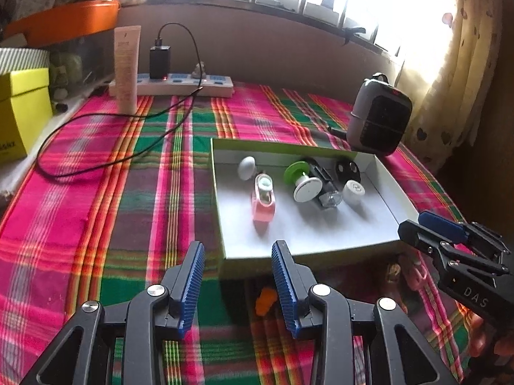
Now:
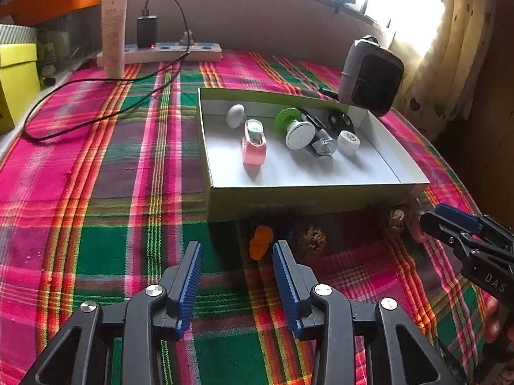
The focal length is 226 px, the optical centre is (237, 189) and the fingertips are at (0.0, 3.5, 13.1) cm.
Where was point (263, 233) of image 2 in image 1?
[269, 294]
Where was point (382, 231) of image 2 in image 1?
[381, 287]
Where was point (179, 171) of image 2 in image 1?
[192, 227]
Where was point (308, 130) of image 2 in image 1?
[315, 186]
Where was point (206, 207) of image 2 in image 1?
[217, 266]
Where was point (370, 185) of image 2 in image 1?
[372, 244]
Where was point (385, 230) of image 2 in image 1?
[383, 286]
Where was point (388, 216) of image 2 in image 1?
[385, 271]
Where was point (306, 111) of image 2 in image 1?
[314, 161]
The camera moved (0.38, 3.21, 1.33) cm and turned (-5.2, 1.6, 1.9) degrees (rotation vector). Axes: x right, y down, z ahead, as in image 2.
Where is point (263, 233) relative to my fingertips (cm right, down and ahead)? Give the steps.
In image 1: (269, 294)
Lens distortion: too large to triangulate
Estimated depth ≈ 13.6 cm
Right of the camera = (x - centre x) × depth / focal length = (263 - 237) × 13.6 / 226 = 1.6 cm
Down from the camera = (y - centre y) × depth / focal length = (233 - 189) × 13.6 / 226 = 2.6 cm
From the fingertips = (right, down, depth) - fingertips = (1.6, 2.6, 13.6) - (0.0, 3.5, 13.1) = (1.6, -0.9, 0.5) cm
Between the fingers? maybe
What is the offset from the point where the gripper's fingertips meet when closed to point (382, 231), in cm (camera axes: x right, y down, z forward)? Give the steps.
In image 1: (381, 287)
Lens distortion: too large to triangulate
Estimated depth ≈ 16.7 cm
Right of the camera ≈ 12.8 cm
Down from the camera ≈ 3.6 cm
From the fingertips = (right, down, depth) - fingertips = (12.8, 3.6, 16.7) - (0.0, 3.5, 13.1) = (12.8, 0.1, 3.6) cm
Between the fingers? no
